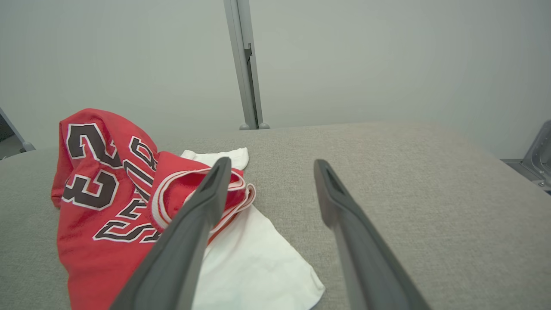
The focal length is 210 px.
> How much more distant from the viewpoint is the spot at [412, 43] than the spot at [447, 138]? (in centimetres)
21.3 cm
> The spot at [301, 25] or the spot at [185, 167], farther from camera?
The spot at [301, 25]
> Quick one: depth of the spot at [251, 37]? (in centimetres)
60.4 cm
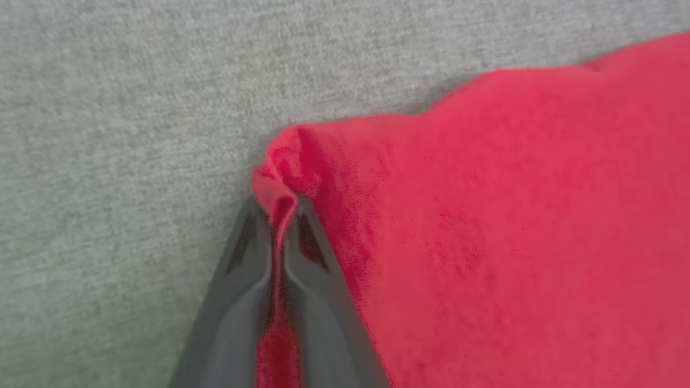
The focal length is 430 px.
> Quick one: depth of the spot at [412, 353]? (in centimetres)
10.3 cm
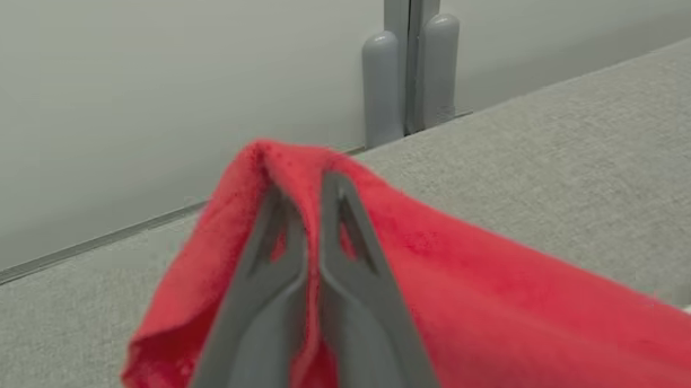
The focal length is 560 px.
> Quick one: depth of the spot at [665, 72]? (in centimetres)
32.2 cm
